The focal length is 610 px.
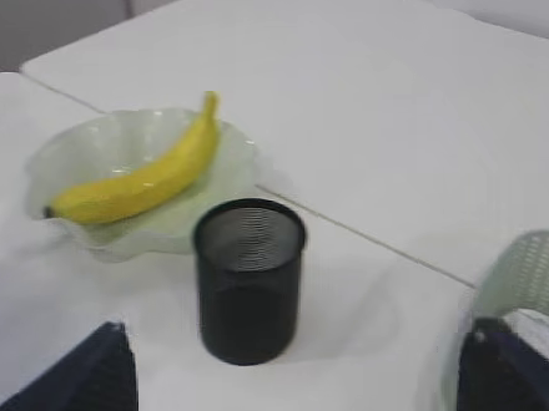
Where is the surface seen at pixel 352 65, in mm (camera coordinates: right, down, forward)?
(113, -204, 886)

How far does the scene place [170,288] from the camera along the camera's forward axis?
1.775ft

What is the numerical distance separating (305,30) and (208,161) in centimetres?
42.9

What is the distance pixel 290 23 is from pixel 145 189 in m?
0.518

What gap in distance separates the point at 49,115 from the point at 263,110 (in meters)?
0.267

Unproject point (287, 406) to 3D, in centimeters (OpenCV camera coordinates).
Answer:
(1.0, 14.8, 45.0)

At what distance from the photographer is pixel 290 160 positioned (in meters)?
0.701

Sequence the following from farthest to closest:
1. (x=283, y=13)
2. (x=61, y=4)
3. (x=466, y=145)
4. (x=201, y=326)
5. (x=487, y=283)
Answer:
1. (x=61, y=4)
2. (x=283, y=13)
3. (x=466, y=145)
4. (x=201, y=326)
5. (x=487, y=283)

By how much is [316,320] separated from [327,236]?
0.109 metres

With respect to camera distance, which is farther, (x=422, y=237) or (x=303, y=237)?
(x=422, y=237)

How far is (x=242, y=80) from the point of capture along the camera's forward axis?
2.797 ft

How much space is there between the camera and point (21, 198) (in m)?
0.647

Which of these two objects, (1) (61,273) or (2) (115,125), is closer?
(1) (61,273)

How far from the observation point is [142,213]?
618 millimetres

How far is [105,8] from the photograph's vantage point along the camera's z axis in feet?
5.347

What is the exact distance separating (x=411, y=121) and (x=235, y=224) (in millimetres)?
372

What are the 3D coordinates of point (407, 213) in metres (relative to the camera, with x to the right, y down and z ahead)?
(0.136, 0.008, 0.623)

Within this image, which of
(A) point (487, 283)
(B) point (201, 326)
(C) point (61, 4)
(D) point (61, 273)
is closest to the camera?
(A) point (487, 283)

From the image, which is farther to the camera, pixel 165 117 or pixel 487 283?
pixel 165 117

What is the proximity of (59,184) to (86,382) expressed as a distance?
54.2 centimetres

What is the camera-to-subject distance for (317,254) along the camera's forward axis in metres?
0.577

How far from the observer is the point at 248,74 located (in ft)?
2.841

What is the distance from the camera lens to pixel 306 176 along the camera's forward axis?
67.5 centimetres
